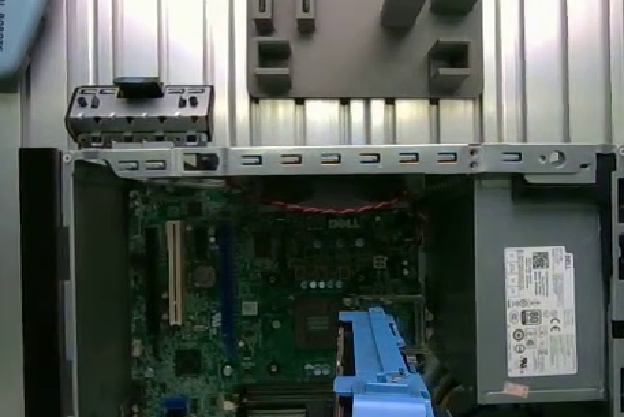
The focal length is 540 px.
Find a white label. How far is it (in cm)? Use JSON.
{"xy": [544, 309], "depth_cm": 32.4}
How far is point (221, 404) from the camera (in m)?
0.46
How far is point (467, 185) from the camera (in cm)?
33.4
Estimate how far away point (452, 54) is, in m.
0.45
